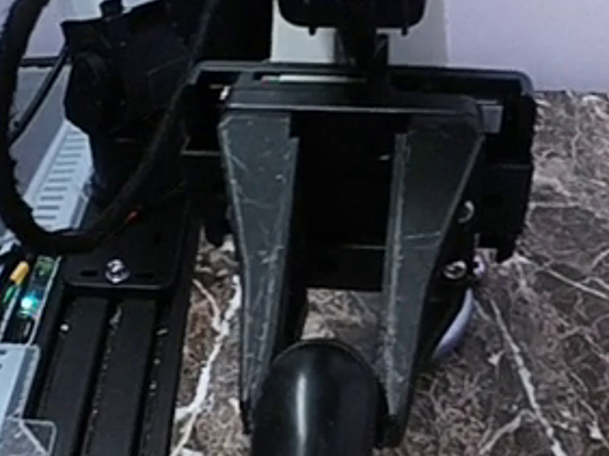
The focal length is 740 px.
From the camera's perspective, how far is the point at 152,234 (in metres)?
0.465

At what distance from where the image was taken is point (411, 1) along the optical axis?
162mm

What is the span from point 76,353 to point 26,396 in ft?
0.133

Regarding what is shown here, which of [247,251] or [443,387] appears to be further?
[443,387]

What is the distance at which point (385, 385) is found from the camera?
15.2 cm

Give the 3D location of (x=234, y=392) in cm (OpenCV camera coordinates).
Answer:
(-3.7, 8.7, 38.3)

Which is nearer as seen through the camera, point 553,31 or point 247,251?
point 247,251

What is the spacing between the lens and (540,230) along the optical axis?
0.489 metres

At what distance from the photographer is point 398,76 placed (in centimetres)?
20.3

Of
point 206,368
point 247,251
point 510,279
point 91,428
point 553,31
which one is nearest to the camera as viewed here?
point 247,251

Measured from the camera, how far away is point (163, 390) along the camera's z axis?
38.1cm

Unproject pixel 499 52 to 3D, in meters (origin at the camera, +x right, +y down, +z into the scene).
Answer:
(0.188, -0.166, 0.679)

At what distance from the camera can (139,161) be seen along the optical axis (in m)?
0.449

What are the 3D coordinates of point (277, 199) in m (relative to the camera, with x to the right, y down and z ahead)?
(-0.006, -0.007, 0.174)

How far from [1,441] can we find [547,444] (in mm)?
277

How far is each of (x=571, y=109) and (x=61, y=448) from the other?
1.628ft

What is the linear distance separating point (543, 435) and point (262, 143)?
0.256 m

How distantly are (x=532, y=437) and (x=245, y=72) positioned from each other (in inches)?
10.01

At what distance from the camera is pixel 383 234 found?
0.711 feet

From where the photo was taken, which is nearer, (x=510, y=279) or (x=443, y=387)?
(x=443, y=387)

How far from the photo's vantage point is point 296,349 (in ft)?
0.492

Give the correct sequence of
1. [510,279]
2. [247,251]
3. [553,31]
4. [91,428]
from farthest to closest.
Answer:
[553,31], [510,279], [91,428], [247,251]

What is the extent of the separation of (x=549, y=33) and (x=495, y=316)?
359mm
